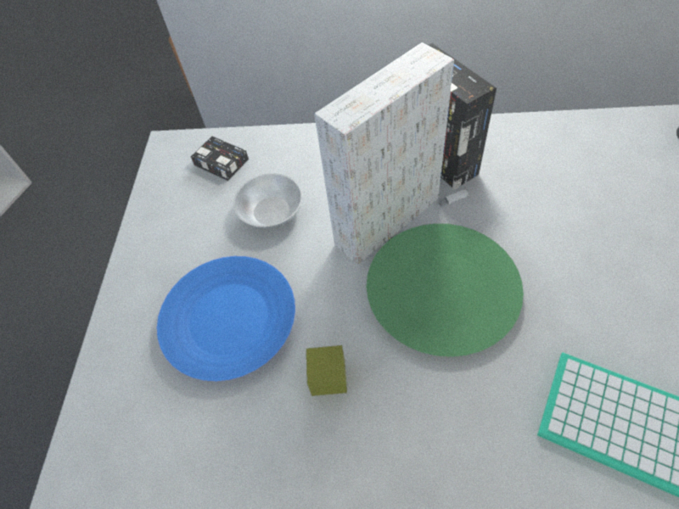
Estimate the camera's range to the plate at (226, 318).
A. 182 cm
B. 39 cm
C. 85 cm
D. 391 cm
C

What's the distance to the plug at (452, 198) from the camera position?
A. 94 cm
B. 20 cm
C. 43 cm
A

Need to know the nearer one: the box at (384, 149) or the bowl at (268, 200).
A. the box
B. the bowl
A

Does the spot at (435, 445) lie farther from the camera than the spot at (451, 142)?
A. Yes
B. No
B

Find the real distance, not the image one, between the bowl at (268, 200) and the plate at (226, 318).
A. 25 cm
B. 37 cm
A

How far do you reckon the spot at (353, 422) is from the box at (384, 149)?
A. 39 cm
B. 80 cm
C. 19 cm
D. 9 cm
A

